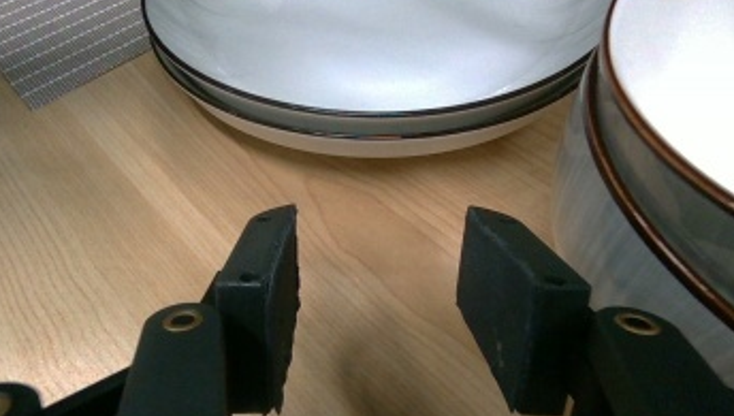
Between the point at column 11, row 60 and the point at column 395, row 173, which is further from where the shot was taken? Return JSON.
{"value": "point at column 11, row 60"}

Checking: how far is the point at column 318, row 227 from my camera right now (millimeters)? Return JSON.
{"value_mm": 152}

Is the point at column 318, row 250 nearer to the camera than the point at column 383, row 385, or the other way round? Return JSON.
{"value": "point at column 383, row 385"}

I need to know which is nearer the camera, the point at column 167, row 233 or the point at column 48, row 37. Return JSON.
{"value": "point at column 167, row 233"}

